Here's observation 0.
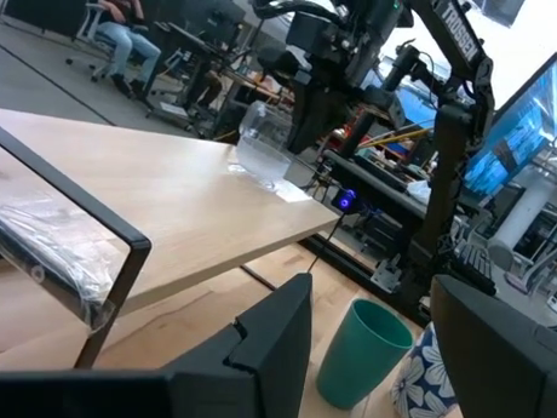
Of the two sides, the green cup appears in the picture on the right.
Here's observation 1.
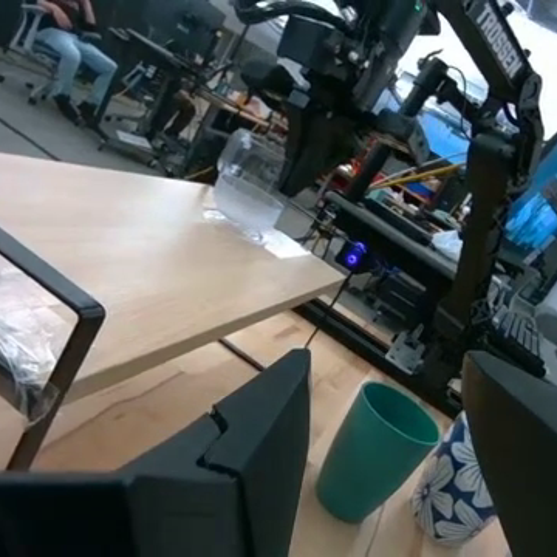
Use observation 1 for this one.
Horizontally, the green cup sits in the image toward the right.
